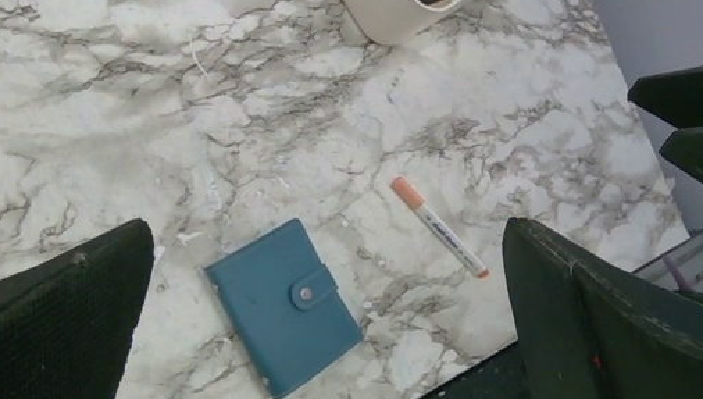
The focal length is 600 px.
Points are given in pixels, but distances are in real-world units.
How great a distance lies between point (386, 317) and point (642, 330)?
0.421 meters

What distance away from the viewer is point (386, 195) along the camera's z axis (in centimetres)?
52.5

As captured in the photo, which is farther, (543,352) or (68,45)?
(68,45)

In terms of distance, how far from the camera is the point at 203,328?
417 mm

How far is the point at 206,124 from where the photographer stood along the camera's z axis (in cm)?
45.1

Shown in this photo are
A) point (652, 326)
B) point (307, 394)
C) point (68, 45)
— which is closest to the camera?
point (652, 326)

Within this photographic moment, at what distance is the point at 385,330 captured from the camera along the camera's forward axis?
49.3 centimetres

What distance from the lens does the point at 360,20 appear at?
54.3 centimetres

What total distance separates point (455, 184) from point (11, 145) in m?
0.367

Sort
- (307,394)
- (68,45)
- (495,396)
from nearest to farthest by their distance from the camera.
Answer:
(68,45) < (307,394) < (495,396)

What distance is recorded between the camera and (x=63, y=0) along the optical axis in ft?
1.364

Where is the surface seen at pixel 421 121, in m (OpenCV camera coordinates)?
(0.067, -0.074, 0.566)

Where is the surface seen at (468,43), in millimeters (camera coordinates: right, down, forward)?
(125, -166, 628)

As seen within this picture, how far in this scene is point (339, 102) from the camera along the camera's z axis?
1.709 feet

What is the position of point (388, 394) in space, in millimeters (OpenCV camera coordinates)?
(29, 151, 481)

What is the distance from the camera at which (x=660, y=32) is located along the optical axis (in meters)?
0.769

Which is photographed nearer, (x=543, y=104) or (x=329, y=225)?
(x=329, y=225)

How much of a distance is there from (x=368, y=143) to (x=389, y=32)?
0.346ft

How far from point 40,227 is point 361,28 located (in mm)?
319

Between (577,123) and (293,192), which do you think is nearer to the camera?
(293,192)

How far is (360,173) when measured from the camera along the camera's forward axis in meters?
0.515

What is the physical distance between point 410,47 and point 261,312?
0.987 ft

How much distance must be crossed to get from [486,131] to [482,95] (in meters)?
0.040
